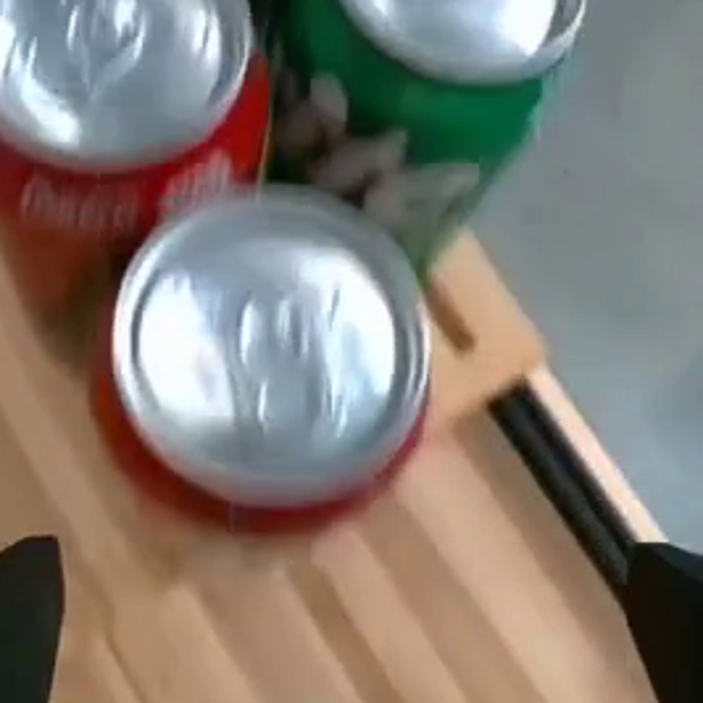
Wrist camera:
Input: If a visual-servo error is the silver can near (264, 322)'s pixel position minus the red-and-white can near (106, 85)'s, does the x part of that error point right or left?
Output: right
Input: If the red-and-white can near (106, 85) had been mistakenly moved to exactly where the silver can near (264, 322) is, which way would it need to go back in the image, right or left?
Output: left
